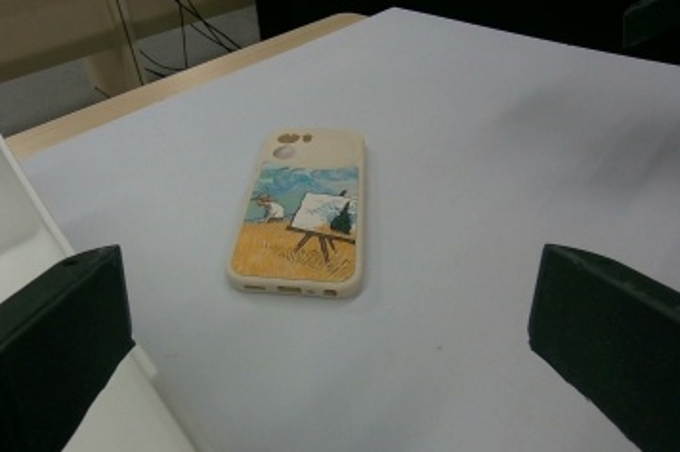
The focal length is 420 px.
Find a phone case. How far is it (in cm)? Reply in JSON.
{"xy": [297, 256], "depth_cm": 25.2}
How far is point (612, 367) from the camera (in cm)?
7.0
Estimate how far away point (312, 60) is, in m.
0.509
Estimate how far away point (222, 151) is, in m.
0.363
